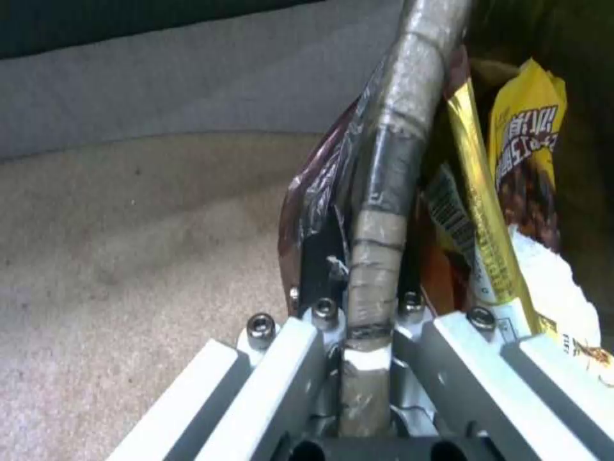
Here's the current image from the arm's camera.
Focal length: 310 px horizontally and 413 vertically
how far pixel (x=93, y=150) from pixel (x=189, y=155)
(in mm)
roughly 152 mm
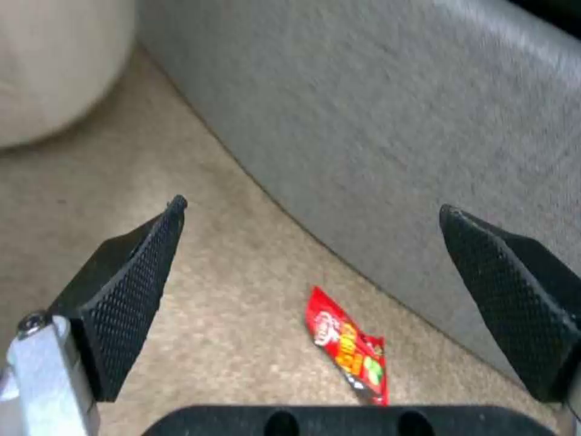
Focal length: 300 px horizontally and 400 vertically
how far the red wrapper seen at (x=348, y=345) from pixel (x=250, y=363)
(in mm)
roughly 78 mm
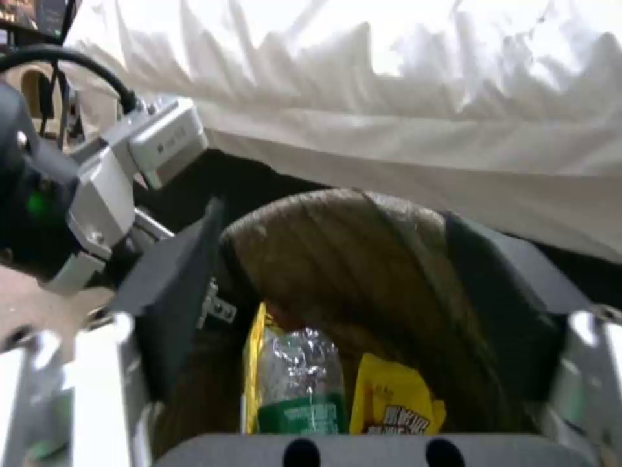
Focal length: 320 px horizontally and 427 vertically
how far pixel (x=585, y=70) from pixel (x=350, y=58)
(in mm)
roughly 200 mm
